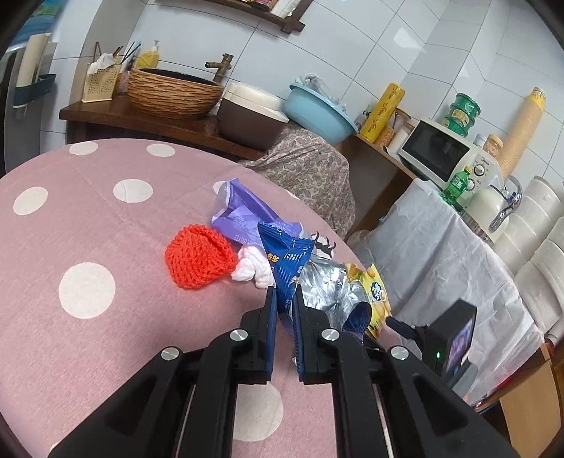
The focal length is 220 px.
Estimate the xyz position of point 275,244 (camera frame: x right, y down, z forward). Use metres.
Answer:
(-0.004, 0.010, 0.149)

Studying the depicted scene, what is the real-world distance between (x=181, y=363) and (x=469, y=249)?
2.383 ft

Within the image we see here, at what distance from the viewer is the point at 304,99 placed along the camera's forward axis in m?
0.75

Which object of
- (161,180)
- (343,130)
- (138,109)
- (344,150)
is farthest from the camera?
(344,150)

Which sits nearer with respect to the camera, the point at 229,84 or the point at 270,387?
the point at 270,387

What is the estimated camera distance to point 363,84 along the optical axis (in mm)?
1021

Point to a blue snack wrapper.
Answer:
(284, 260)

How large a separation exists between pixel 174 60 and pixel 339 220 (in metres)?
1.12

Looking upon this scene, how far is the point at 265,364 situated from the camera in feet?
0.22

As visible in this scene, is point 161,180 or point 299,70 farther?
point 299,70

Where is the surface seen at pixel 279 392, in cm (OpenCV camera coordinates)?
(-0.4, 16.4, 18.1)

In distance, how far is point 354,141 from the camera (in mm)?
1238

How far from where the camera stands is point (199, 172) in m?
0.43

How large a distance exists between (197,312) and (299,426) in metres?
0.16

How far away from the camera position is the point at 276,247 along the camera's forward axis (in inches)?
5.79

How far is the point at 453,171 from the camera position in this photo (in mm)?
631

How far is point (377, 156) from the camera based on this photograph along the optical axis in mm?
1158

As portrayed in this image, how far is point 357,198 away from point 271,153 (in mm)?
713
